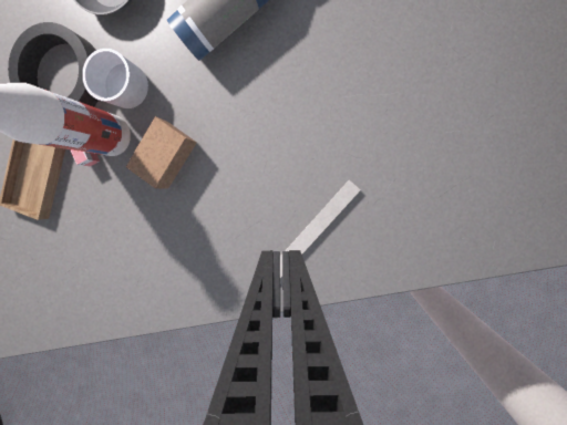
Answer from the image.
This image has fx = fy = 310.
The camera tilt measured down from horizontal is 81 deg.
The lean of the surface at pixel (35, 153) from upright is 90 deg.
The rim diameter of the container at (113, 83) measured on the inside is 2 inches.
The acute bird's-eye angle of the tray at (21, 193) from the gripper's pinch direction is 71 deg.
